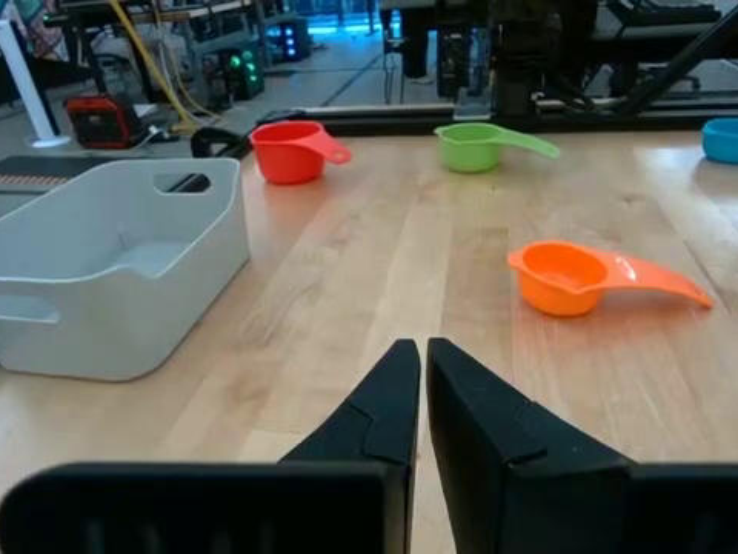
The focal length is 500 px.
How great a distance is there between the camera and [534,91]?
0.680 m

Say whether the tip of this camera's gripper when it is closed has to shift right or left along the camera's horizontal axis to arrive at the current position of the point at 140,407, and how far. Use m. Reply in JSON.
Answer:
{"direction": "left", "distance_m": 0.148}

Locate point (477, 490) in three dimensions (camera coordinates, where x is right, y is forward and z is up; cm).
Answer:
(1.6, 7.2, -3.1)

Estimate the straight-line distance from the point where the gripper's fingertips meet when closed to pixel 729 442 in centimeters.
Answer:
21.5

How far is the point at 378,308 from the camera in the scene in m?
0.359

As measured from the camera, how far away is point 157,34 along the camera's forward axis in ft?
12.469

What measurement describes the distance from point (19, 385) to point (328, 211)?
0.970 ft

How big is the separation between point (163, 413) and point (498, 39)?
0.573 meters

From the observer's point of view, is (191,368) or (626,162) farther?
(626,162)

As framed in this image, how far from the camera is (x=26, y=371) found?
1.066ft

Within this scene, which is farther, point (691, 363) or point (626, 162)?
point (626, 162)

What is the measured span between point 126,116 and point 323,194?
326.3 centimetres

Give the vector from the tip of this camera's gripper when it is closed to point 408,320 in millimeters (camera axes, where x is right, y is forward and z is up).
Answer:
(15, 234, -10)

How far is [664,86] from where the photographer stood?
62.7cm

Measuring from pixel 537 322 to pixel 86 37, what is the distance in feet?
13.405

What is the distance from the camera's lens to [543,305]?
1.089ft

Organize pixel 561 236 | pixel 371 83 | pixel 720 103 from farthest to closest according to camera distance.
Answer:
pixel 371 83 > pixel 720 103 > pixel 561 236

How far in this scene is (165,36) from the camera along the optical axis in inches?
151.58

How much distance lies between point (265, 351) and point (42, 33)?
15.200ft

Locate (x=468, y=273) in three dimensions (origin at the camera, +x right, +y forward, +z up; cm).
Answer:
(7.7, 38.6, 0.3)

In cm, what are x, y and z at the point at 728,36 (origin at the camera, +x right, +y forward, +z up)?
(44.4, 60.2, 29.7)

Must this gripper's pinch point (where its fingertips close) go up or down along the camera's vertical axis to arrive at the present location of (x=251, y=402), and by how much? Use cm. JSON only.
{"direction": "down", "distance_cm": 5.3}

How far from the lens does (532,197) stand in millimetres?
494

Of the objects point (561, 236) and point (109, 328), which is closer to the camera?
point (109, 328)

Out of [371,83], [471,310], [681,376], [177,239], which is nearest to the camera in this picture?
[681,376]

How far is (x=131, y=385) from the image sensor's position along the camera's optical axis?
31.3 centimetres

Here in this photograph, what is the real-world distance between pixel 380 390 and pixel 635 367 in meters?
0.260
